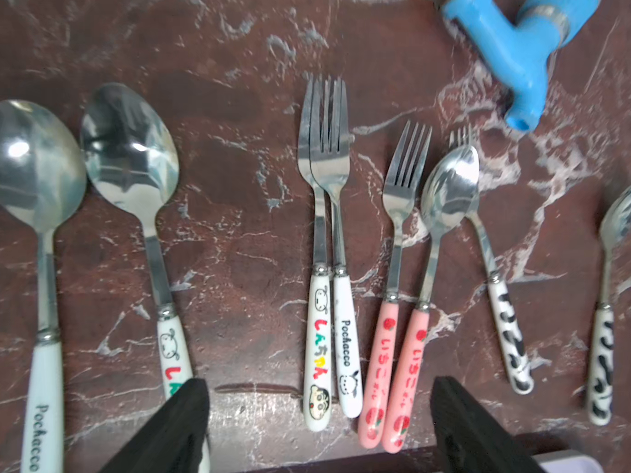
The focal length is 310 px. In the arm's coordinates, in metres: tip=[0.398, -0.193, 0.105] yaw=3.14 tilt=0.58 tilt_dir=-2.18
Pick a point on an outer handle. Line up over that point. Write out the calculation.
Outer handle: pixel (400, 404)
Spot straight below the gripper: (268, 311)
Error right in the image ≈ 0.078 m
Error up in the image ≈ -0.058 m
Image right, in the arm's axes = (cos(yaw), sin(yaw)) = (cos(3.14), sin(3.14)) = (-1.000, 0.002)
Image up, in the arm's axes = (-sin(yaw), cos(yaw)) = (-0.002, -1.000)
Move = error right · image right + error up · image up = 0.078 · (-1.000, 0.002) + (-0.058) · (-0.002, -1.000) = (-0.078, 0.058) m
Goal = tip + move = (0.398, -0.193) + (-0.078, 0.058) = (0.320, -0.135) m
Length of the move = √((-0.078)² + 0.058²) = 0.097 m
Already lined up (within 0.02 m)? 0.097 ≥ 0.02, so no
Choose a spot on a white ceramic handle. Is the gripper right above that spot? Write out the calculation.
White ceramic handle: pixel (42, 420)
Spot straight below the gripper: (268, 311)
Error right in the image ≈ -0.099 m
Error up in the image ≈ -0.031 m
Image right, in the arm's axes = (cos(yaw), sin(yaw)) = (cos(3.14), sin(3.14)) = (-1.000, 0.002)
Image up, in the arm's axes = (-sin(yaw), cos(yaw)) = (-0.002, -1.000)
Move = error right · image right + error up · image up = -0.099 · (-1.000, 0.002) + (-0.031) · (-0.002, -1.000) = (0.099, 0.031) m
Goal = tip + move = (0.398, -0.193) + (0.099, 0.031) = (0.497, -0.162) m
Length of the move = √(0.099² + 0.031²) = 0.104 m
Lined up (within 0.02 m)? 0.104 ≥ 0.02, so no
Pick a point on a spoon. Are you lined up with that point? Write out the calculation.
Spoon: pixel (27, 154)
Spot straight below the gripper: (268, 311)
Error right in the image ≈ -0.099 m
Error up in the image ≈ 0.074 m
Image right, in the arm's axes = (cos(yaw), sin(yaw)) = (cos(3.14), sin(3.14)) = (-1.000, 0.002)
Image up, in the arm's axes = (-sin(yaw), cos(yaw)) = (-0.002, -1.000)
Move = error right · image right + error up · image up = -0.099 · (-1.000, 0.002) + 0.074 · (-0.002, -1.000) = (0.099, -0.074) m
Goal = tip + move = (0.398, -0.193) + (0.099, -0.074) = (0.497, -0.267) m
Length of the move = √(0.099² + (-0.074)²) = 0.124 m
Lined up (within 0.02 m)? 0.124 ≥ 0.02, so no
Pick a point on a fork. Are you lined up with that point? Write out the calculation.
Fork: pixel (330, 137)
Spot straight below the gripper: (268, 311)
Error right in the image ≈ 0.034 m
Error up in the image ≈ 0.091 m
Image right, in the arm's axes = (cos(yaw), sin(yaw)) = (cos(3.14), sin(3.14)) = (-1.000, 0.002)
Image up, in the arm's axes = (-sin(yaw), cos(yaw)) = (-0.002, -1.000)
Move = error right · image right + error up · image up = 0.034 · (-1.000, 0.002) + 0.091 · (-0.002, -1.000) = (-0.034, -0.091) m
Goal = tip + move = (0.398, -0.193) + (-0.034, -0.091) = (0.364, -0.284) m
Length of the move = √((-0.034)² + (-0.091)²) = 0.097 m
Lined up (within 0.02 m)? 0.097 ≥ 0.02, so no
